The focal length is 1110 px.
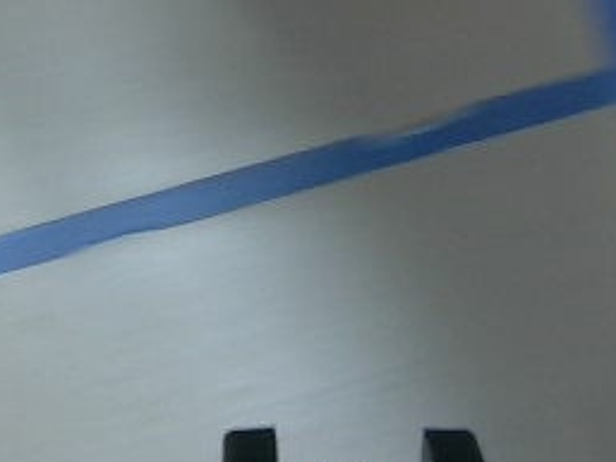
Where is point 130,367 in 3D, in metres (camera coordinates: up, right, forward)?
(-0.035, -0.046, 0.295)

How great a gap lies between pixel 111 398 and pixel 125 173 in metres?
0.065

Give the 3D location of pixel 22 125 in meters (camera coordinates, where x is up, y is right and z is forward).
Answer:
(0.025, -0.068, 0.263)

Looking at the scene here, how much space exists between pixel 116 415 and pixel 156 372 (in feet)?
0.058

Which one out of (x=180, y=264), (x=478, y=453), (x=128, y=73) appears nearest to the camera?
(x=478, y=453)

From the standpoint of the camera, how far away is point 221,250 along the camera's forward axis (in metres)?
0.280

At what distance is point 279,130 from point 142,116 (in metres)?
0.033

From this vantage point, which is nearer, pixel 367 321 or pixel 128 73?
pixel 128 73

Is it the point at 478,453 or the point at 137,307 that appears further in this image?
the point at 137,307

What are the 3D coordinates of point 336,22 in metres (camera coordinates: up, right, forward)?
(0.048, 0.007, 0.255)

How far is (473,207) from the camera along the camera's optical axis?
27.8cm

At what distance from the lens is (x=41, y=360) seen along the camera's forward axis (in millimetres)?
293

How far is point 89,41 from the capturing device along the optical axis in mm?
254

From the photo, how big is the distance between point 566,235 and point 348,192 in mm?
56

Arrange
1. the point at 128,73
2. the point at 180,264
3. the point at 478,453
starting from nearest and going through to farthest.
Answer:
the point at 478,453, the point at 128,73, the point at 180,264

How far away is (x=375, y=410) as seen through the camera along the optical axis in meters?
0.304

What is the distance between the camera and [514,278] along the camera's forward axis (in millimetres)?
287

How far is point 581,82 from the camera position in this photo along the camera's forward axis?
26.4 cm

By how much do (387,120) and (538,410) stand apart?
0.093 meters

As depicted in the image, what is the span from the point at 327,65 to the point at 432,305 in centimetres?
7.0

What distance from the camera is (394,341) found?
294 mm

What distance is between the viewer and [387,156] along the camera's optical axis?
0.271 metres
